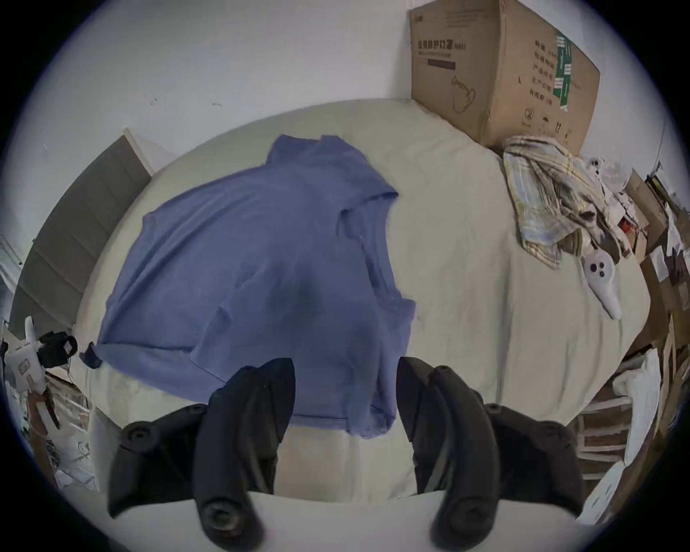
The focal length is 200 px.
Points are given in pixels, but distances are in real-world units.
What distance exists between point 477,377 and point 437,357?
1.89 inches

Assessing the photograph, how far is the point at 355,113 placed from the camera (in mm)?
559

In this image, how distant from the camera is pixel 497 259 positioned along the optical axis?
0.221 m

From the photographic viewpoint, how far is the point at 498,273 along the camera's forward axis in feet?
0.689

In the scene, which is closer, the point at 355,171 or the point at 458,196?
the point at 458,196

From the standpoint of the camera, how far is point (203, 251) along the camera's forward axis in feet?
0.905

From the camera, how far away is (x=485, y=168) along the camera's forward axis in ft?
1.089

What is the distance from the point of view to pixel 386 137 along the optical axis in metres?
0.419

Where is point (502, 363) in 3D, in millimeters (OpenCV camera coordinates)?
(162, 90, 156)

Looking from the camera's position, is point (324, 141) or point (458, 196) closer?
point (458, 196)

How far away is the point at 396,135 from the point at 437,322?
0.465m

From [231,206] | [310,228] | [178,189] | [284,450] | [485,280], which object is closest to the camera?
[284,450]

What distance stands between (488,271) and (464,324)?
0.082 m

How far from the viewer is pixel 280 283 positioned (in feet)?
0.768

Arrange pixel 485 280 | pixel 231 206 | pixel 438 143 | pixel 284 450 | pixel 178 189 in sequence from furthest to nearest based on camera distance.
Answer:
pixel 178 189 → pixel 438 143 → pixel 231 206 → pixel 485 280 → pixel 284 450

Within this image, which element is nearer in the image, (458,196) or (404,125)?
(458,196)

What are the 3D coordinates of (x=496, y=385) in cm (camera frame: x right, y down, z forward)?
(15.1, 10.8, 14.7)

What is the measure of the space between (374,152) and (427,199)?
183 millimetres

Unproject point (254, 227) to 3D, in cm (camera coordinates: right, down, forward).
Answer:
(-13.8, -7.5, 28.6)

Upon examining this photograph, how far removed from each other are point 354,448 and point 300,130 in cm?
71.8

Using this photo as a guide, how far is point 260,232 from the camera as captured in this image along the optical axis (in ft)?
0.910

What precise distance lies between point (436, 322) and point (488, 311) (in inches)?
2.61

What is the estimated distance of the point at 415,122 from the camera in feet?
1.577
